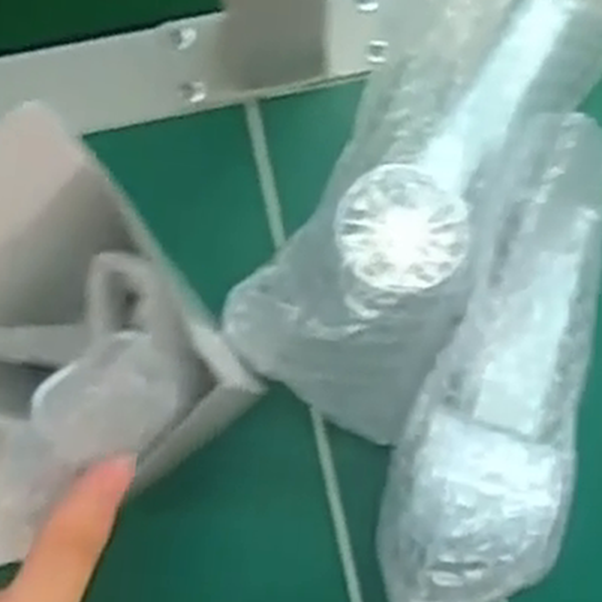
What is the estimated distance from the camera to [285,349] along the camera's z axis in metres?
0.454

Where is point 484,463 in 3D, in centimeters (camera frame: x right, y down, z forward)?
(7.0, 6.2, 43.4)

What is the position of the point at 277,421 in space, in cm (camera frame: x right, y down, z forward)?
(-1.0, 5.3, 50.7)

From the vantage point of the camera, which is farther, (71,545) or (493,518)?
(493,518)

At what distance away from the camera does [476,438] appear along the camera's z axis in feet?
1.421

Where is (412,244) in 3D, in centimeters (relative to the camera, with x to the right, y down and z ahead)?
(4.3, -2.2, 44.3)

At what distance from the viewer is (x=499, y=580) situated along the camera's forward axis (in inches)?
16.87

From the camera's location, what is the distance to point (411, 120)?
0.455 metres

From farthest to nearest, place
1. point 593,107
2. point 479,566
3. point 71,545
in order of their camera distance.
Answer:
point 593,107, point 479,566, point 71,545

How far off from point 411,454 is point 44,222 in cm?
18.6

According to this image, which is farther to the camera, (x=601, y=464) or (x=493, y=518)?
(x=601, y=464)

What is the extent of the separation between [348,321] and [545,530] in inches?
4.32

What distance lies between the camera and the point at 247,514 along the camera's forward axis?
20.29 inches

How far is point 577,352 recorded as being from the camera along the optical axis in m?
0.461

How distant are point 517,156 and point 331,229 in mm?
78

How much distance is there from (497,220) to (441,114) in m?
0.054

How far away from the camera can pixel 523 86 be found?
0.447 m

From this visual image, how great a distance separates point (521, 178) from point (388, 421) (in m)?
0.113

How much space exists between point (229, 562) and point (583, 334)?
18.8 centimetres

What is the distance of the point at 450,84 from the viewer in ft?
1.505

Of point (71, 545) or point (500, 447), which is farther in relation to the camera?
point (500, 447)

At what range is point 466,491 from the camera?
0.430 metres

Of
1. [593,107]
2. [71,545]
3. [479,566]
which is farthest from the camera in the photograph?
[593,107]
